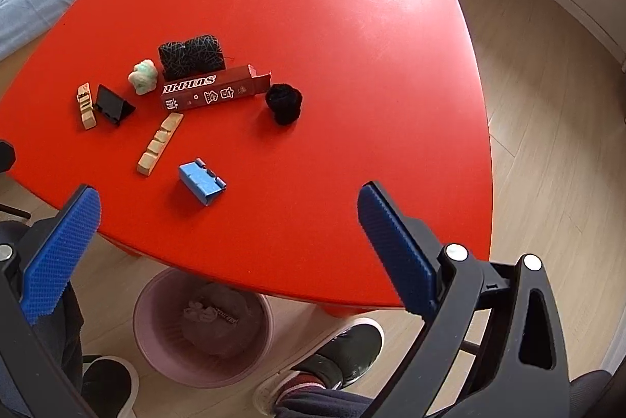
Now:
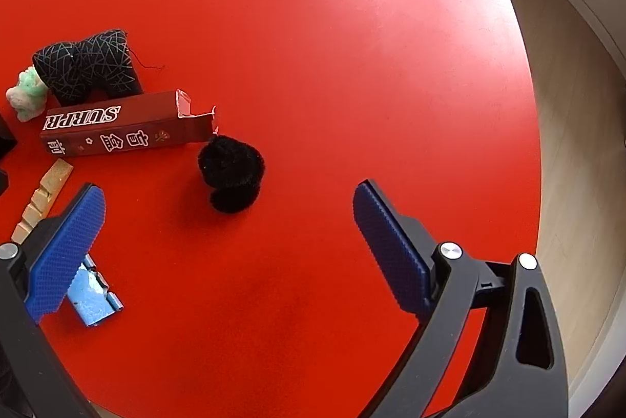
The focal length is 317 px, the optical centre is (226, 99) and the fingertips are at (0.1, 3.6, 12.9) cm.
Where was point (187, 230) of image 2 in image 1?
[261, 138]
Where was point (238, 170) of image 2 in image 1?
[288, 97]
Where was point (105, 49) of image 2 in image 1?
[206, 43]
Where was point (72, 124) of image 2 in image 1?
[184, 87]
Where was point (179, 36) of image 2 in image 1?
[240, 41]
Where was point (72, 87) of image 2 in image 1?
[182, 67]
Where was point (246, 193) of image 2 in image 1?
[293, 111]
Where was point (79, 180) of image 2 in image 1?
[187, 123]
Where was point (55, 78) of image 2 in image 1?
[173, 60]
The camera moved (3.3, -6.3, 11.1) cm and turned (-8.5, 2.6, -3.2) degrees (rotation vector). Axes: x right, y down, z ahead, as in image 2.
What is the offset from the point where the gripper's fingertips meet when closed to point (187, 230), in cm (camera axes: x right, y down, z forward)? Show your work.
In image 1: (261, 138)
Lens distortion: small
Without the rotation = (261, 138) rotated by (8.5, -2.6, 3.2) degrees = (245, 92)
Disparity in y = 92 − 230 = -138 px
Pixels from centre = 92 − 99 = -7 px
Depth = (focal length × move down − pixels from centre × move ahead) ÷ disparity = (317 × (-6.3) − (-7) × 11.1) ÷ (-138) = (-1997.1 − (-77.7)) ÷ (-138) = -1919.4 ÷ (-138) = 13.9 cm
Right of the camera ≈ -1.8 cm
Down from the camera ≈ 6.2 cm
Offset = (right, down, depth) − fingertips = (-1.8, 6.2, 13.9) − (0.1, 3.6, 12.9) = (-1.9, 2.6, 1.0) cm
Would the fingertips close on that exact spot? no
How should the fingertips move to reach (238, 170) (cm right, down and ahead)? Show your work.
In image 1: (288, 97)
Lens distortion: small
Without the rotation = (288, 97) rotated by (8.5, -2.6, 3.2) degrees = (275, 53)
Disparity in y = 53 − 170 = -117 px
Pixels from centre = 53 − 99 = -46 px
Depth = (focal length × move down − pixels from centre × move ahead) ÷ disparity = (317 × (-6.3) − (-46) × 11.1) ÷ (-117) = (-1997.1 − (-510.6)) ÷ (-117) = -1486.5 ÷ (-117) = 12.7 cm
Right of the camera = (x − centre x) × depth ÷ focal length = (238 − 226) × 12.7 ÷ 317 = 0.5 cm
Down from the camera = (y − centre y) × depth ÷ focal length = (170 − 99) × 12.7 ÷ 317 = 2.8 cm
Offset = (right, down, depth) − fingertips = (0.5, 2.8, 12.7) − (0.1, 3.6, 12.9) = (0.4, -0.8, -0.2) cm
Would the fingertips close on that exact spot? yes
